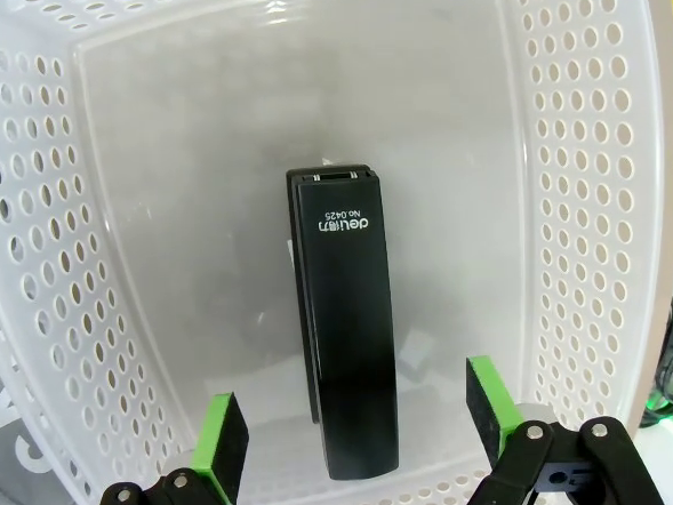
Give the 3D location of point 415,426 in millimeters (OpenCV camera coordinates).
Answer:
(43, 94, 209)

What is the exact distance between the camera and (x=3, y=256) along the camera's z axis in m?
0.10

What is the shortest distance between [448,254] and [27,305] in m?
0.17

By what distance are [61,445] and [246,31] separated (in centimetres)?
16.3

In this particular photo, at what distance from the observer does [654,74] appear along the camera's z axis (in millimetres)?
98

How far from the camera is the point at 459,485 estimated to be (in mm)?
210

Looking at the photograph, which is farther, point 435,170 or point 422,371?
point 422,371

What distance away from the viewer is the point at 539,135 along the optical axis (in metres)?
0.16

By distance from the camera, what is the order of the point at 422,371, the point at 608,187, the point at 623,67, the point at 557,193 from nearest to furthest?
the point at 623,67
the point at 608,187
the point at 557,193
the point at 422,371

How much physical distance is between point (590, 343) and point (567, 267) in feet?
0.12

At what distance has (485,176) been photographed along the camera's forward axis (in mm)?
174

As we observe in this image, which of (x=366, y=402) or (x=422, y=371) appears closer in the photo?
(x=366, y=402)

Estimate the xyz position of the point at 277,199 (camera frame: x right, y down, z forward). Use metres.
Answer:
(-0.024, -0.021, 0.163)

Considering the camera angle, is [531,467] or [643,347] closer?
[531,467]

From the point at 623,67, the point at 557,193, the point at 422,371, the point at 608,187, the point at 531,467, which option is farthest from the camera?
the point at 422,371

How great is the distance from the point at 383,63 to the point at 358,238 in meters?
0.08

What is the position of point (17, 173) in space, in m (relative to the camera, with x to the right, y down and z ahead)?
(-0.102, -0.026, 0.103)

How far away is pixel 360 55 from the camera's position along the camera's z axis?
0.15 metres

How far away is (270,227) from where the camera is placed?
6.55 inches

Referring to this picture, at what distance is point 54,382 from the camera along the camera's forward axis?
4.19 inches

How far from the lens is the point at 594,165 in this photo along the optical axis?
13.6cm

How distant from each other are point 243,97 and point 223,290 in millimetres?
79
